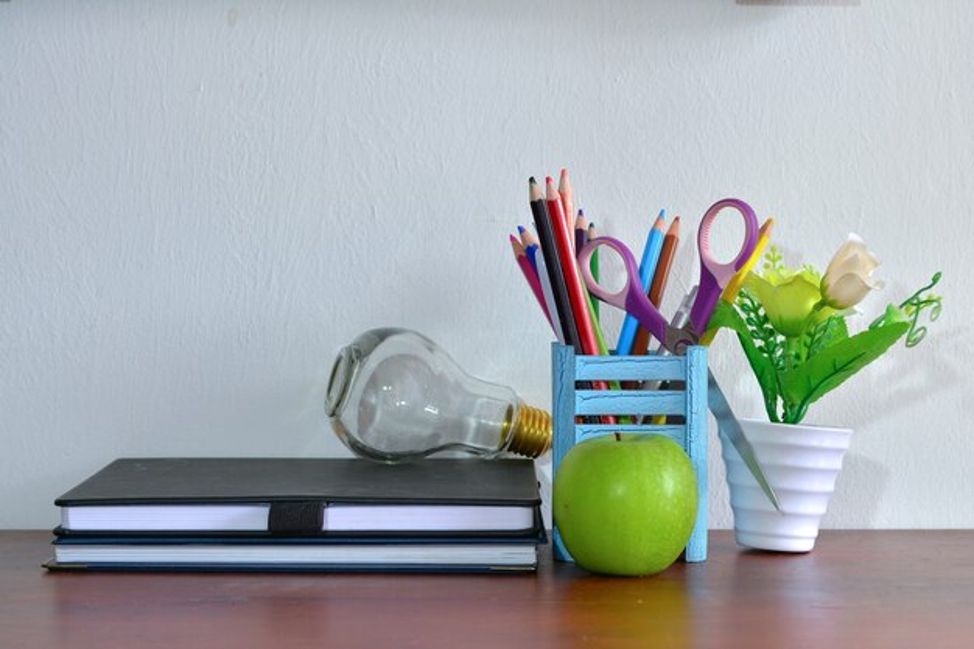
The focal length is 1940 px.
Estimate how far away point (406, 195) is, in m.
1.01
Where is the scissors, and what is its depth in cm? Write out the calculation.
Pixel: (704, 288)
Opposite edges: (613, 305), (756, 242)
Apparent size = √((756 − 613)² + (305 − 242)²) = 156 px
Physical size ≈ 7.3 cm
Depth = focal length × physical size ÷ apparent size = 1940 × 7.3 ÷ 156 = 90.8 cm
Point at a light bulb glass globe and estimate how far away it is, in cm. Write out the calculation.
Pixel: (423, 403)
Opposite edges: (330, 378), (550, 436)
Apparent size = √((550 − 330)² + (436 − 378)²) = 228 px
Physical size ≈ 10.9 cm
Depth = focal length × physical size ÷ apparent size = 1940 × 10.9 ÷ 228 = 92.7 cm
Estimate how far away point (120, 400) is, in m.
1.01
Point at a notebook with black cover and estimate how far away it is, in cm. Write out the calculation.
Pixel: (302, 495)
Opposite edges: (59, 500), (536, 495)
Apparent size = √((536 − 59)² + (500 − 495)²) = 477 px
Physical size ≈ 21.0 cm
Depth = focal length × physical size ÷ apparent size = 1940 × 21.0 ÷ 477 = 85.4 cm
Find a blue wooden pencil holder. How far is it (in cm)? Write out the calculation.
Pixel: (634, 406)
Opposite edges: (551, 349), (705, 469)
Apparent size = √((705 − 551)² + (469 − 349)²) = 195 px
Physical size ≈ 9.0 cm
Depth = focal length × physical size ÷ apparent size = 1940 × 9.0 ÷ 195 = 89.5 cm
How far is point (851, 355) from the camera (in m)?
0.91
